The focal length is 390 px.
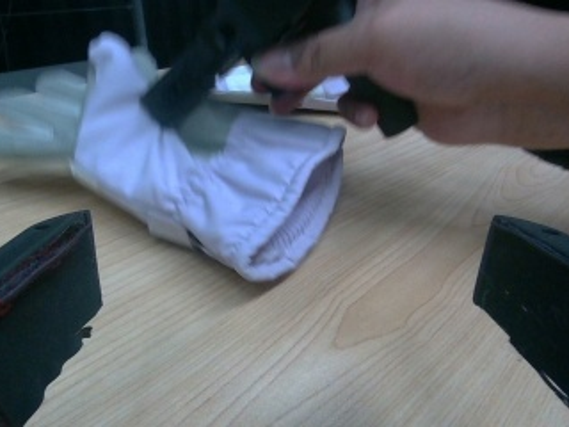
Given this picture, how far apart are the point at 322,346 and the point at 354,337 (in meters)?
0.01

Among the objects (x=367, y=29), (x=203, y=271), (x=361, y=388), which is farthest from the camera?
(x=203, y=271)

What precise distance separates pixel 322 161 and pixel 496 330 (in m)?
0.11

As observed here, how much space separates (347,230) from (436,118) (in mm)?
75

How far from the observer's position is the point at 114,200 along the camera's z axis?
0.686 ft

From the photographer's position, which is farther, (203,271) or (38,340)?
(203,271)

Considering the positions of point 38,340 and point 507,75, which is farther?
point 507,75

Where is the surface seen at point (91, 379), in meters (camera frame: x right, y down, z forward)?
(-0.073, 0.063, 0.139)

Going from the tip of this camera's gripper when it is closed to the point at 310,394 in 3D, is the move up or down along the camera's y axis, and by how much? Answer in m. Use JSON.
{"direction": "down", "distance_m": 0.058}

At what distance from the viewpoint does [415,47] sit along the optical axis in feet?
0.55

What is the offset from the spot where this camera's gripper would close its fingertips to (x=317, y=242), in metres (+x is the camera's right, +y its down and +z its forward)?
(0.018, 0.009, 0.103)

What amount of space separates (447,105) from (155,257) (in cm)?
16.2

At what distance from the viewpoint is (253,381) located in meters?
0.14

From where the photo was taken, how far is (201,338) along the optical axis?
15.8 cm

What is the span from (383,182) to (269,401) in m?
0.18

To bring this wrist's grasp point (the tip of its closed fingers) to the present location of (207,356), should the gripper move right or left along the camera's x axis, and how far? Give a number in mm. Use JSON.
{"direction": "left", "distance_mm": 31}

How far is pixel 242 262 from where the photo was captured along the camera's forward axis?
0.17 m

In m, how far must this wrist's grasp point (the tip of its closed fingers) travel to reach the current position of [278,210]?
0.07

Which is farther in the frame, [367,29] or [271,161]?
[271,161]

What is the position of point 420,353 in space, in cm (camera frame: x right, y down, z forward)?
(5.4, 5.6, 15.9)

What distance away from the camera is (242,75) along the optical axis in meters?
0.39

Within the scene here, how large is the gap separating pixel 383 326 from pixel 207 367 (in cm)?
7.6

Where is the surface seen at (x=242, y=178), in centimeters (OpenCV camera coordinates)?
(-2.1, -1.7, 19.4)

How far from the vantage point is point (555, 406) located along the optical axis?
5.68 inches

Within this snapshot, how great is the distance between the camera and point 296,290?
0.19 m

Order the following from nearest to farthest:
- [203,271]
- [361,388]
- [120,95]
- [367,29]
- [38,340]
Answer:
[38,340], [361,388], [367,29], [203,271], [120,95]

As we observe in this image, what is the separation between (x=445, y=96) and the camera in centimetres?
17.9
